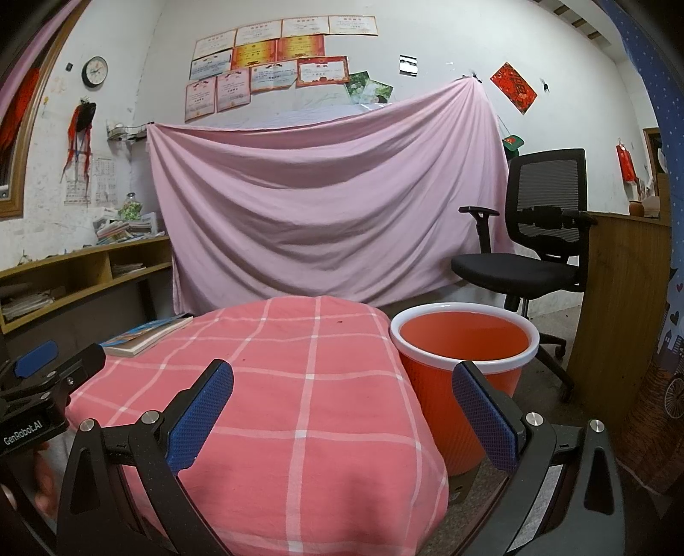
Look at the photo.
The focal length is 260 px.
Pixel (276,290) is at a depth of 120.9 cm.
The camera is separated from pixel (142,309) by 120.9 cm.
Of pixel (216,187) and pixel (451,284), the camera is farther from pixel (451,284).
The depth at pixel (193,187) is 106.7 cm.
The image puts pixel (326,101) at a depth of 109.4 cm.
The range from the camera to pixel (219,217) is 111.7 cm.
